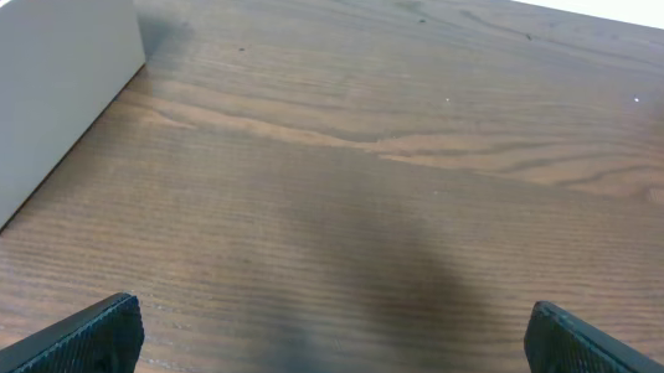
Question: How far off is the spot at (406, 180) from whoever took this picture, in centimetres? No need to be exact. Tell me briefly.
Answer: The spot at (406, 180) appears at a camera distance of 30 centimetres.

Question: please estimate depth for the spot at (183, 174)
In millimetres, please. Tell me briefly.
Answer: From the viewpoint of this photo, the spot at (183, 174) is 269 millimetres away.

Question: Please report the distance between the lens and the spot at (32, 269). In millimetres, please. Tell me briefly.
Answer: In camera coordinates, the spot at (32, 269) has a depth of 213 millimetres.

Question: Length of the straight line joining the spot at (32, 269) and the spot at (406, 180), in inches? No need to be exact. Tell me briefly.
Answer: From the spot at (32, 269) to the spot at (406, 180) it is 9 inches.

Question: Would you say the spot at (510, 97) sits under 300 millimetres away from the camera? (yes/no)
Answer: no

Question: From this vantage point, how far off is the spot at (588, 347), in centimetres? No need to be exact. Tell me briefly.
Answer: From where the picture was taken, the spot at (588, 347) is about 7 centimetres away.

